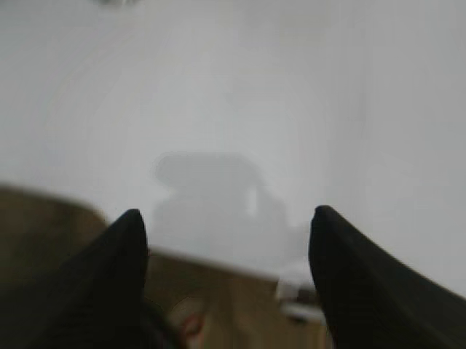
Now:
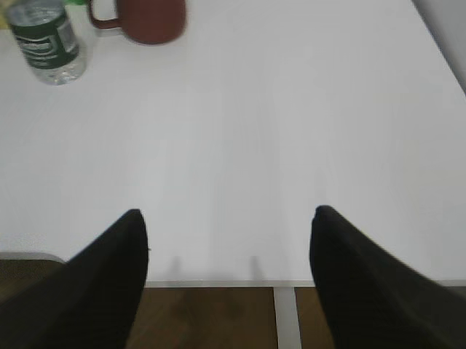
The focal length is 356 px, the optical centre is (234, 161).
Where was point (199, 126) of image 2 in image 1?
[240, 109]
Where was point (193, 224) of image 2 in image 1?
[213, 222]
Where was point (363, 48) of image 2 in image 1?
[446, 49]
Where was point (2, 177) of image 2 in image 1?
[24, 122]
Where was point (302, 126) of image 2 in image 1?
[351, 134]
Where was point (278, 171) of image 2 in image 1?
[313, 182]
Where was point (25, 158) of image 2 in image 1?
[50, 105]
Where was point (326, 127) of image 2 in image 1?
[377, 142]
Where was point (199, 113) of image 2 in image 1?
[243, 91]
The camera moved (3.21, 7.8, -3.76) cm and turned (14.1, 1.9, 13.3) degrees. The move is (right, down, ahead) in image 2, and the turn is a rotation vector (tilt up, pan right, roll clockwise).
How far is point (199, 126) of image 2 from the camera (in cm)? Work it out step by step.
Match in image 1: (240, 109)
Lens distortion: small
Without the rotation = (240, 109) rotated by (-14.1, -1.9, -13.3) degrees = (226, 198)
Shift in y = 198 − 126 = 72 px
Pixels from centre = 198 − 161 = 37 px
Depth = (focal length × move down − pixels from centre × move ahead) / shift = (356 × 7.8 − 37 × (-3.76)) / 72 = (2776.8 − (-139.12)) / 72 = 2915.92 / 72 = 40.5 cm
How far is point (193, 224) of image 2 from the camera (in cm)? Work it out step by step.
Match in image 1: (213, 222)
Lens distortion: small
Without the rotation = (213, 222) rotated by (-14.1, -1.9, -13.3) degrees = (226, 323)
Shift in y = 323 − 224 = 99 px
Pixels from centre = 323 − 161 = 162 px
Depth = (focal length × move down − pixels from centre × move ahead) / shift = (356 × 7.8 − 162 × (-3.76)) / 99 = (2776.8 − (-609.12)) / 99 = 3385.92 / 99 = 34.2 cm
